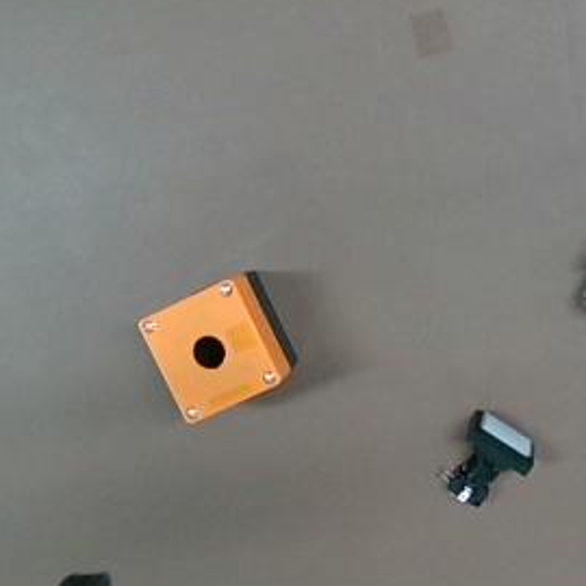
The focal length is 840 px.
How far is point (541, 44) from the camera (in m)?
0.58
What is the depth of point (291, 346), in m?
0.61
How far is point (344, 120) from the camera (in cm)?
59.3
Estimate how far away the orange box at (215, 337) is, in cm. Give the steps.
Real span ≈ 7.7 cm
Opposite edges: (194, 293), (245, 399)
Span in the image = √((245 - 194)² + (399 - 293)²) = 118 px
Distance = focal length × real span / span in the image = 840 × 7.7 / 118 = 54.8 cm
